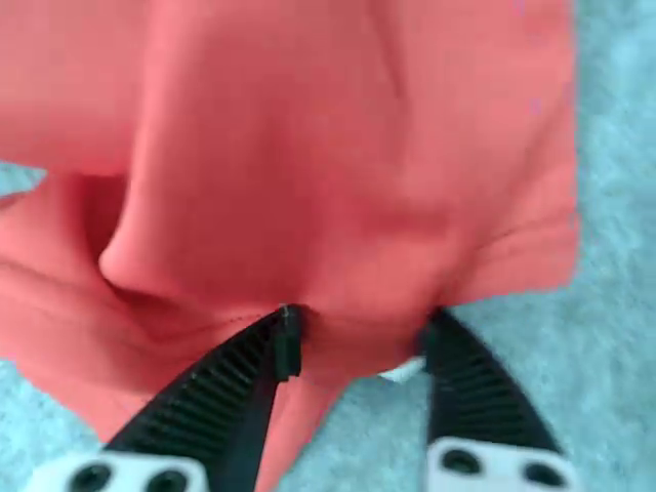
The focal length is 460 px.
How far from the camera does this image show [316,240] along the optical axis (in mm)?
125

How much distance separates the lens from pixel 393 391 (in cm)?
13.6

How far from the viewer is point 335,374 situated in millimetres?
133

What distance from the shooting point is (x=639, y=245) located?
129mm

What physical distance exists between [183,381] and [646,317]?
0.413ft

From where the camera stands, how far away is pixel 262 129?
0.117 metres

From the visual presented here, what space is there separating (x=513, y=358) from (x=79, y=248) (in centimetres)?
12.4

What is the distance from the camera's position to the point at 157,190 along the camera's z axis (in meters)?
0.117

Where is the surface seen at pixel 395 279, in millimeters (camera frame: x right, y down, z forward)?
(21, 10, 126)

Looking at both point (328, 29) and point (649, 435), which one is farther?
point (649, 435)

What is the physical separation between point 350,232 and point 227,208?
0.033 m

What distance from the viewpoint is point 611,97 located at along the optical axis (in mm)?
124

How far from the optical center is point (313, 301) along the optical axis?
130 mm

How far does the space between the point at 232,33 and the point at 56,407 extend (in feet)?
0.382

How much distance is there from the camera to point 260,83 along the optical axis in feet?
0.372

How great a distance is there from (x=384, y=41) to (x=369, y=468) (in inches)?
4.69

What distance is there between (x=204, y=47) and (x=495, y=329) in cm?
10.7

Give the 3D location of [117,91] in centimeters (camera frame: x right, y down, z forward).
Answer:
(-4.9, -3.7, 11.5)

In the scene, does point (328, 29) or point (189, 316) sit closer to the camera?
point (328, 29)

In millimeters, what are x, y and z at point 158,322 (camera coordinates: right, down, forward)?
(-45, 23, 131)
